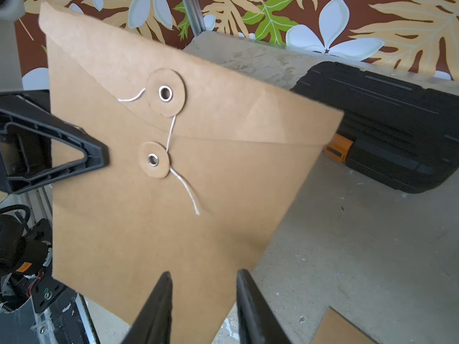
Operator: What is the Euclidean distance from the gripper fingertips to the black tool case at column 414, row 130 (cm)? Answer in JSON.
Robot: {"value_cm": 36.8}
